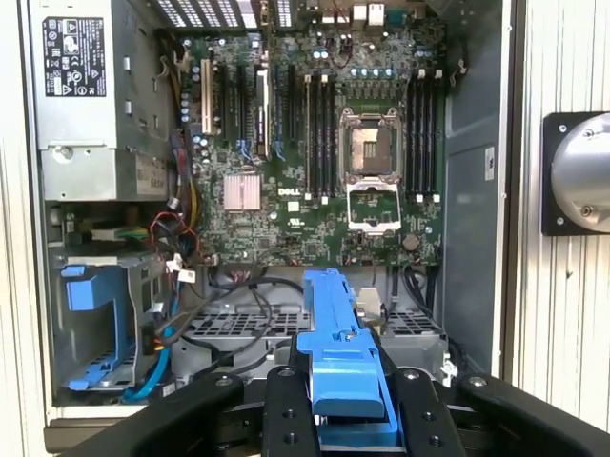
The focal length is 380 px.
distance between the spot at pixel [34, 322] and the spot at pixel [571, 185] (inches) = 23.8
depth difference (the spot at pixel [217, 345] farther than the spot at pixel [370, 347]) (inches) = 11.0
camera-to-spot at pixel [34, 322] distance (inches) = 12.8
depth to the spot at pixel [462, 215] (inches) = 16.5
front-most of the spot at pixel [374, 395], the spot at pixel [571, 185] = spot at pixel [374, 395]
viewer distance to the spot at pixel [479, 338] (inches) = 14.5
